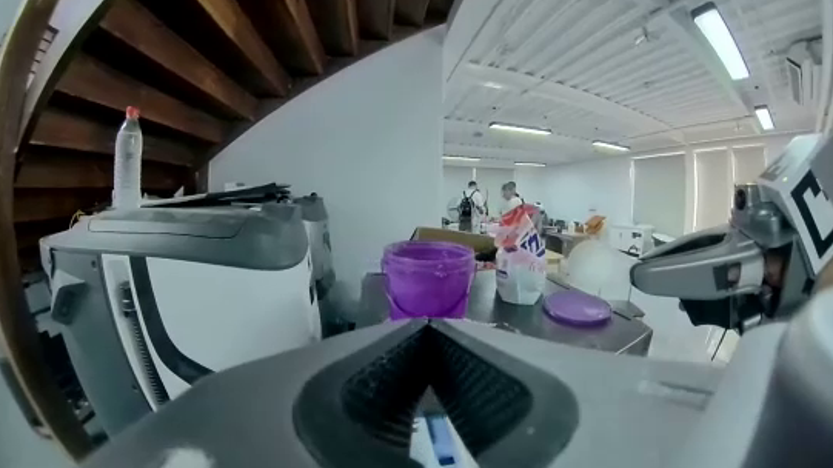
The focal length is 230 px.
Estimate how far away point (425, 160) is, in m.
1.64
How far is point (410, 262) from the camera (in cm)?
34.5
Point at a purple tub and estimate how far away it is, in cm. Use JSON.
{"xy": [427, 276], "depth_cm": 33.8}
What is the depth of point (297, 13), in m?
0.81
